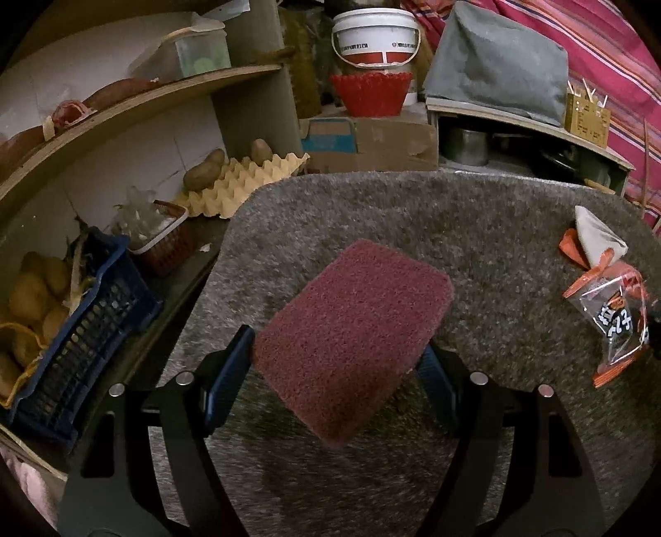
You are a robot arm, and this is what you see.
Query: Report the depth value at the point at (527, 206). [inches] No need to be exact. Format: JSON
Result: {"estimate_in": 10}
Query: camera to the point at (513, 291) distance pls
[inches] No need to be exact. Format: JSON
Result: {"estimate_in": 7}
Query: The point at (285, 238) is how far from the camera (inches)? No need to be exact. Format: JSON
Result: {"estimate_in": 10}
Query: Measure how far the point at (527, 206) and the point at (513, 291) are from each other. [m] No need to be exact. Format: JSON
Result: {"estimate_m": 0.15}
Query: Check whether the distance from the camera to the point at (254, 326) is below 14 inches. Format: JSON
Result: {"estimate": true}
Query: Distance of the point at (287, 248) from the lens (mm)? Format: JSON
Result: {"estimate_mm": 241}
